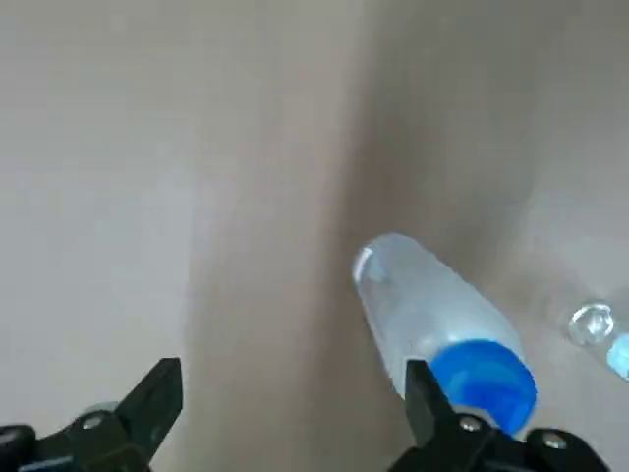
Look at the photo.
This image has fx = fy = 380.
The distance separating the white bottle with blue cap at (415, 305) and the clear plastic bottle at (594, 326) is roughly 343 mm.
